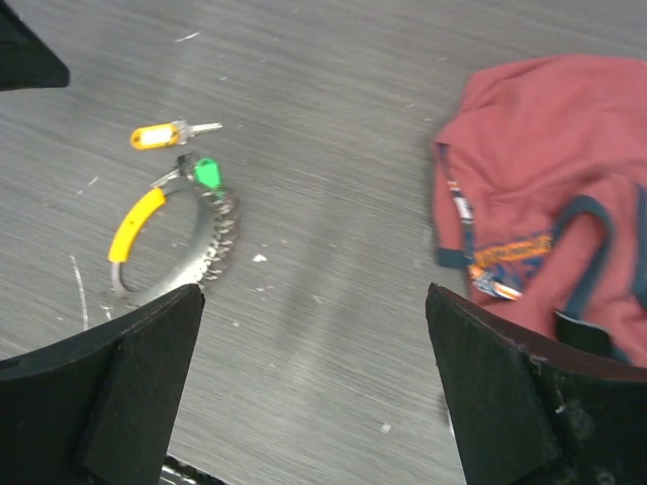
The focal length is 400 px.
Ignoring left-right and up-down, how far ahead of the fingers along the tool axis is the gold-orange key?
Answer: 24.7 cm
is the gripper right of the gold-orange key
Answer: yes
